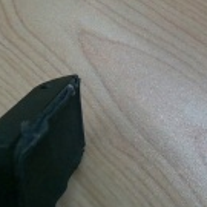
(1) which of pixel 5,15 and pixel 118,141 does the camera see from farther away
Solution: Pixel 5,15, I'd say.
(2) which of pixel 74,26 and pixel 123,141 does the camera see from farther away
Solution: Pixel 74,26, I'd say.
(3) what is distance between pixel 5,15 and pixel 74,26
Answer in inches.
Solution: Just about 1.1 in.
(4) From the camera, how far is pixel 6,71? Answer in inches.
Solution: Depth: 5.0 in.
(5) How far does pixel 171,53 lie from the point of view of this shot? Answer in inches.
Solution: Depth: 4.5 in.
(6) What distance is pixel 175,46 from the camera at? Answer in inches.
Solution: Roughly 4.6 in.
